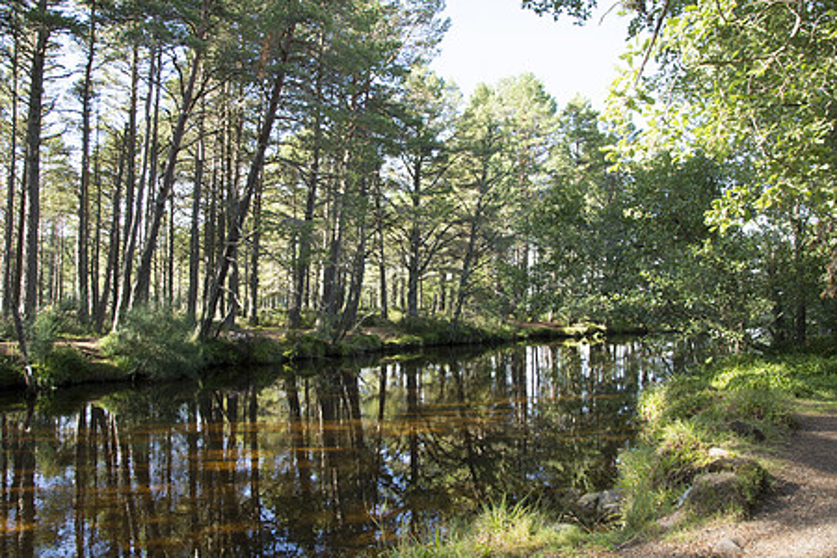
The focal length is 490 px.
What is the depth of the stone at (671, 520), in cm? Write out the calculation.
Edges: (658, 527), (686, 513)
True size ~ 24.9 cm
Size in the image = sqrt((686 - 658)**2 + (527 - 513)**2) = 31 px
Depth = focal length * true size / size in the image = 490 * 24.9 / 31 = 393.6 cm
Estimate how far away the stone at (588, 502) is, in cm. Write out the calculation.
Edges: (575, 502), (600, 502)
True size ~ 28.0 cm
Size in the image = 600 - 575 = 25 px
Depth = focal length * true size / size in the image = 490 * 28.0 / 25 = 548.8 cm
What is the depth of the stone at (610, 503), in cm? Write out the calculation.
Edges: (609, 489), (609, 517)
True size ~ 30.9 cm
Size in the image = 517 - 489 = 28 px
Depth = focal length * true size / size in the image = 490 * 30.9 / 28 = 540.8 cm
